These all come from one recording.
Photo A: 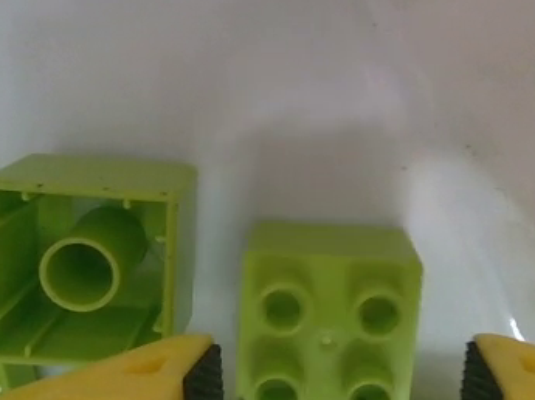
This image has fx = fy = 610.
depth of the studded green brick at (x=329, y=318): 108 millimeters.
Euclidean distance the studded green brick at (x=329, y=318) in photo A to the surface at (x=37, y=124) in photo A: 66 millimeters.
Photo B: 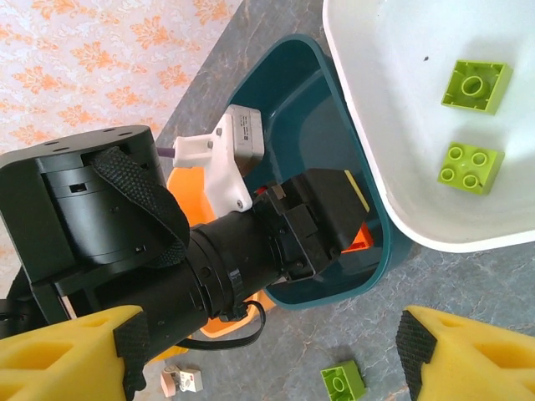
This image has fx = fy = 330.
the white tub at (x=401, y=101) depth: 280 millimeters.
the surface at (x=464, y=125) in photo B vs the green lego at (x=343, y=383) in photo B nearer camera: The surface at (x=464, y=125) in photo B.
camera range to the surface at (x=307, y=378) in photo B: 377 millimeters.
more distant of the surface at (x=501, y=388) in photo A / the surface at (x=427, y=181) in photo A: The surface at (x=427, y=181) in photo A.
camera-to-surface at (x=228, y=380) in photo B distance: 503 millimeters.
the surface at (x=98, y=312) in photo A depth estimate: 116 millimeters.
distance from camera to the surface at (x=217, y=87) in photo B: 517 millimeters.
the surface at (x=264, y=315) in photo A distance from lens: 108 millimeters.
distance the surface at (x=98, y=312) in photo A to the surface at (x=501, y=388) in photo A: 73 millimeters.
